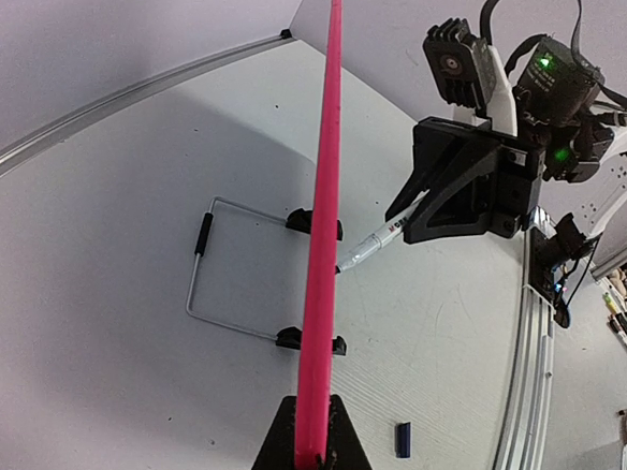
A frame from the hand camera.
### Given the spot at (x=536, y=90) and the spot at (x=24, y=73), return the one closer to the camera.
The spot at (x=536, y=90)

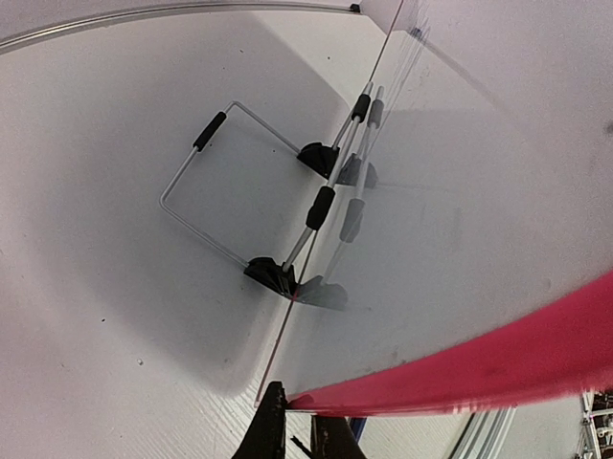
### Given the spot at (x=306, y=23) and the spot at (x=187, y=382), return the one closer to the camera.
The spot at (x=187, y=382)

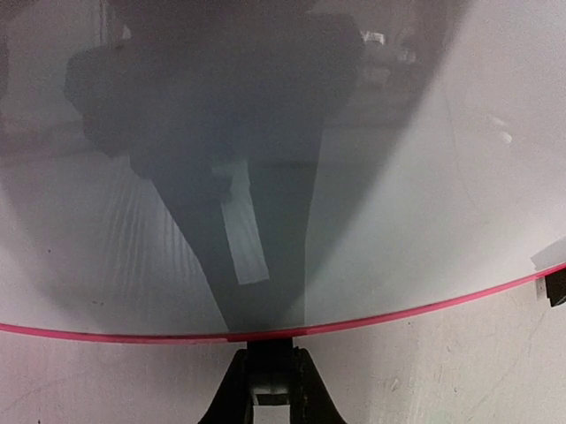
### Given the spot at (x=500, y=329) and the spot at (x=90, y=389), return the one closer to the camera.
The spot at (x=90, y=389)

